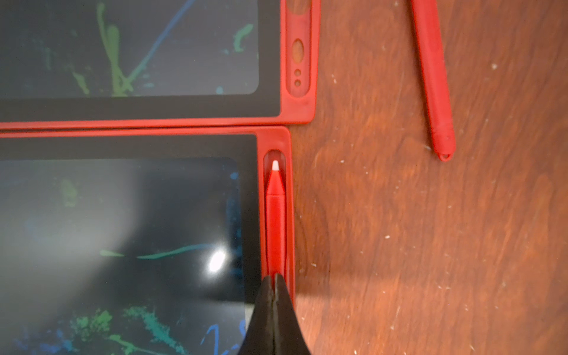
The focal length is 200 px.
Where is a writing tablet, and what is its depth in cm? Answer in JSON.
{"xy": [123, 215], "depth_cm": 9.5}
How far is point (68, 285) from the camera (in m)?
0.101
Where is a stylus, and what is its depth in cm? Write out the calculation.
Location: (276, 221)
Opposite edges: (274, 160), (276, 272)
Apparent size = sqrt((276 - 274)^2 + (272 - 160)^2) = 112 px
Physical size: about 4.9 cm
Distance = focal length * physical size / apparent size = 200 * 4.9 / 112 = 8.8 cm
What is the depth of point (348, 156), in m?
0.091
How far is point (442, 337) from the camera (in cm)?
10.4
